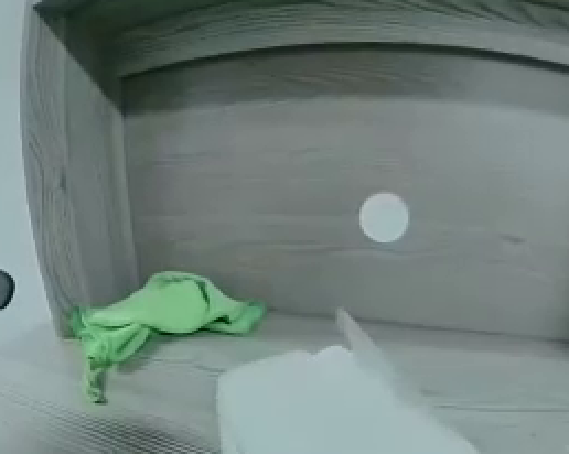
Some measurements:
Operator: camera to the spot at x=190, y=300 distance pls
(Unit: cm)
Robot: About 33.7 centimetres.
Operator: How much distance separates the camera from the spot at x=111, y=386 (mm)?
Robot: About 226 millimetres.
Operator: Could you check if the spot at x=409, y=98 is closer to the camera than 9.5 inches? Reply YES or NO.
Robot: NO.
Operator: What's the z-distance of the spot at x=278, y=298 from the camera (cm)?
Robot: About 37.6 centimetres.
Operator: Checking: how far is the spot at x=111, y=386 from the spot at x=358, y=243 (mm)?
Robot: About 260 millimetres.
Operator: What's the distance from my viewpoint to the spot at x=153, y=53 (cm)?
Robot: About 37.6 centimetres.
